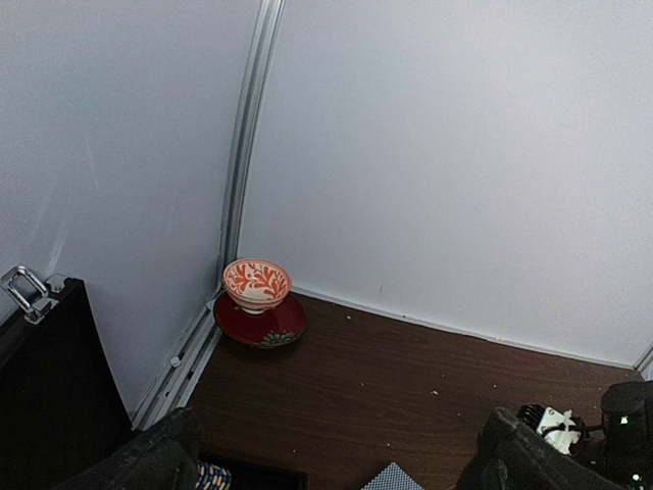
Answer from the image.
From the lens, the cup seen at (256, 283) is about sixty-one centimetres away.
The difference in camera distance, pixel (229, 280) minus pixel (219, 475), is twenty-six centimetres.
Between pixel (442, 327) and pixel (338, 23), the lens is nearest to pixel (338, 23).
